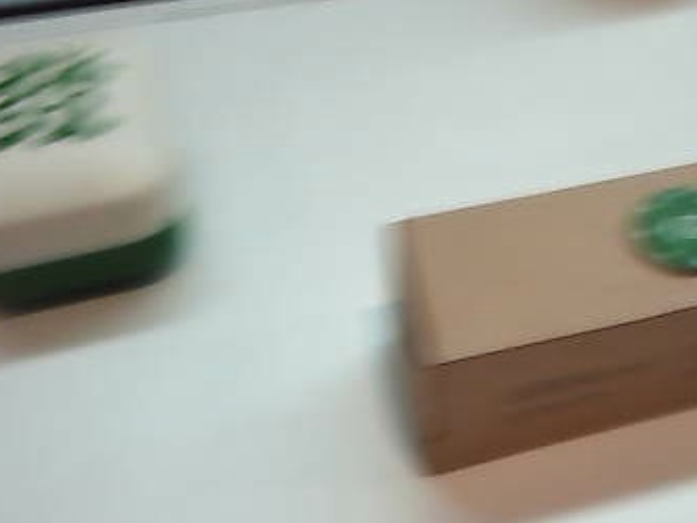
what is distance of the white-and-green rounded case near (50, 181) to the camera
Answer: It's 365 millimeters away.
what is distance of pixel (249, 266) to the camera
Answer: It's 410 millimeters away.
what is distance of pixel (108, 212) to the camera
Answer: It's 369 millimeters away.
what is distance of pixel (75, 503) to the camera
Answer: It's 344 millimeters away.
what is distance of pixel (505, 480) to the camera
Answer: It's 335 millimeters away.
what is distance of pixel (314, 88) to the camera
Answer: It's 482 millimeters away.
